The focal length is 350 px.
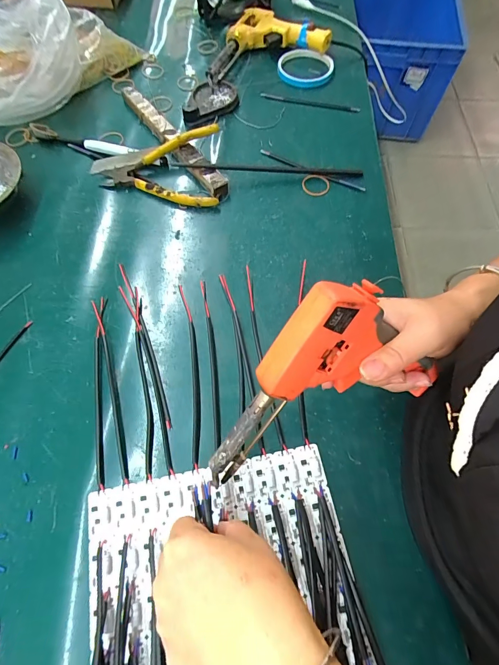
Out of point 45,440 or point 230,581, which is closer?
point 230,581

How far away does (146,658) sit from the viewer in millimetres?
251

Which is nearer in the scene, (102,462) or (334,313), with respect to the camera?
(334,313)

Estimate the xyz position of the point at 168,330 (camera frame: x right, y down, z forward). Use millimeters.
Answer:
(-82, -2, 359)

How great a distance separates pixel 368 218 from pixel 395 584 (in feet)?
1.20

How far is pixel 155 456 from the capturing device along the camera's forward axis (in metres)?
0.31

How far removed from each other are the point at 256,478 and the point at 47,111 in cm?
49.7

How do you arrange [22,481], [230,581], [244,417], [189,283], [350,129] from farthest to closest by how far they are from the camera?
1. [350,129]
2. [189,283]
3. [22,481]
4. [244,417]
5. [230,581]

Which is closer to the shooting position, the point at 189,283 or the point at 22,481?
the point at 22,481

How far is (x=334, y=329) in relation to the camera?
222 mm

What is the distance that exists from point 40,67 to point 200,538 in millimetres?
519

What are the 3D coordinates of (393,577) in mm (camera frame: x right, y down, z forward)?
(113, 193, 277)

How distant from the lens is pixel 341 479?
0.30m

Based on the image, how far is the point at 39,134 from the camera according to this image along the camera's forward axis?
444mm

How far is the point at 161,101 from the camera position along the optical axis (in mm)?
488

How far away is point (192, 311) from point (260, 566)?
0.24 metres

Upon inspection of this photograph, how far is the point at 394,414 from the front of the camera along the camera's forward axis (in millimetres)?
325

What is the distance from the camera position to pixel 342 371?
0.25 meters

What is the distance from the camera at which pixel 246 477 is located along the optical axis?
301mm

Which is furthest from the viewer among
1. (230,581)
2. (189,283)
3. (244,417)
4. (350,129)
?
(350,129)

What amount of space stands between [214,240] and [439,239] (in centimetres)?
128.3

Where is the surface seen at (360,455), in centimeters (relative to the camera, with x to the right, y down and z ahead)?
(9.8, 10.9, 31.1)
